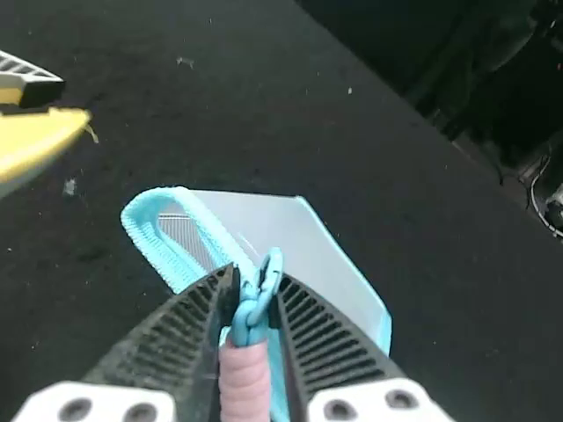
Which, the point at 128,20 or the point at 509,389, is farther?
the point at 128,20

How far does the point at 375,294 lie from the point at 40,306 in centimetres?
25.2

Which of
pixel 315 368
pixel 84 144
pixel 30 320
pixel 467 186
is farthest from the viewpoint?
pixel 467 186

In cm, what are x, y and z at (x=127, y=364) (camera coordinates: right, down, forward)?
(-3.0, 3.2, 8.1)

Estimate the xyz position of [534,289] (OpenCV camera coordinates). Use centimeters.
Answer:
(24.9, 8.0, 38.7)

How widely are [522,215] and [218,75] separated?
1.177 ft

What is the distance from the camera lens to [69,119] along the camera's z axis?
0.470ft

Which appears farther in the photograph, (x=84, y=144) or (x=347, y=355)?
(x=84, y=144)

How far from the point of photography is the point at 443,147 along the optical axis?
17.96 inches

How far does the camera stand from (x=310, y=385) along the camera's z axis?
0.268ft

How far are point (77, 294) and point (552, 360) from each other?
0.397m

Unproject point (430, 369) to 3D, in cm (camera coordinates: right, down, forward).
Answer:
(12.4, 13.1, 32.2)

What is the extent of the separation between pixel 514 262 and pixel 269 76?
1.040 feet

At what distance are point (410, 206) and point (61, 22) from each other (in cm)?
39.6

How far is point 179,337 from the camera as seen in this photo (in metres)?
0.090

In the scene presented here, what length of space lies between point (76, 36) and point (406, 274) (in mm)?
392

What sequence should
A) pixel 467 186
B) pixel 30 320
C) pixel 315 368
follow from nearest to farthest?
pixel 315 368, pixel 30 320, pixel 467 186

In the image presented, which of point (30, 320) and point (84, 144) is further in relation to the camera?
point (84, 144)

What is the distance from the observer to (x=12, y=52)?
0.369m

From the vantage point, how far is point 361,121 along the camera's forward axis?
17.42 inches

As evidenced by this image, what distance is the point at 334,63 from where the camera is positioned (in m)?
0.481

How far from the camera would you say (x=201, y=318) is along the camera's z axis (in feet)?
0.328

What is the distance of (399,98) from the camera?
0.480 metres
